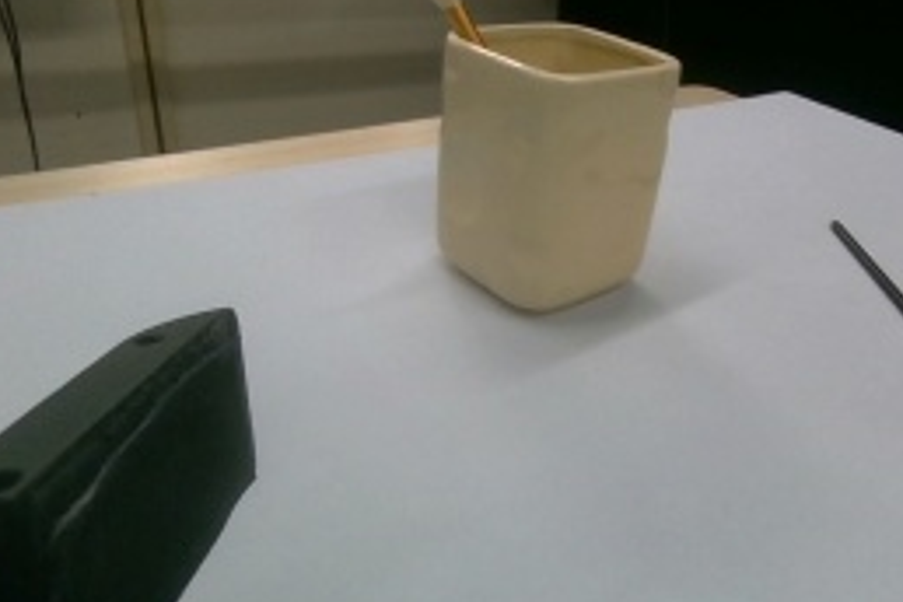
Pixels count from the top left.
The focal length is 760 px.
### which way does the thin black brush at pixel (890, 288) need to move to get to the wooden-handled brush at pixel (456, 5)? left or right?
left

### Does the cream square cup at pixel (551, 166) measure over 5 centimetres across?
yes

### The thin black brush at pixel (890, 288) stays where it is. Does the cream square cup at pixel (551, 166) need to be moved left or right to reach it?
right

### The wooden-handled brush at pixel (456, 5) doesn't move. Which direction in the frame, up or down, does the cream square cup at pixel (551, 166) have to travel to reach it?
up

### Moving the cream square cup at pixel (551, 166) toward the thin black brush at pixel (890, 288): up or down, as seen in the picture?
down

